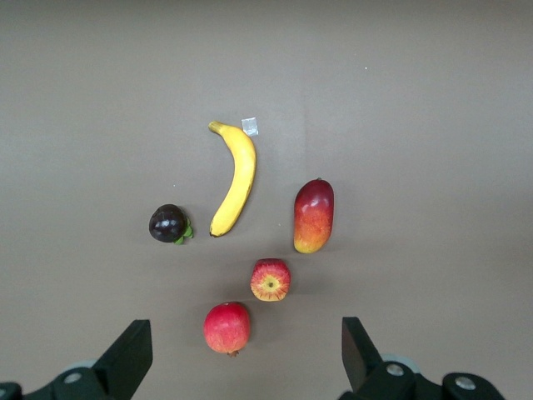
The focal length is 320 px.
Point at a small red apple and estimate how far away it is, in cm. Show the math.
Position in the image: (271, 275)
Opposite edges: (270, 258), (270, 301)
Size in pixels = 301 − 258 = 43 px
Actual size ≈ 6.5 cm
Distance from the camera = focal length × actual size ÷ size in pixels = 320 × 6.5 ÷ 43 = 48.4 cm
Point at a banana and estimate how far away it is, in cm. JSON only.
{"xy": [241, 147], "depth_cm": 51.0}
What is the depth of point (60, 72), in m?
0.541
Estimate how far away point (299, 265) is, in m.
0.561
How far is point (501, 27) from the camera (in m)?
0.519
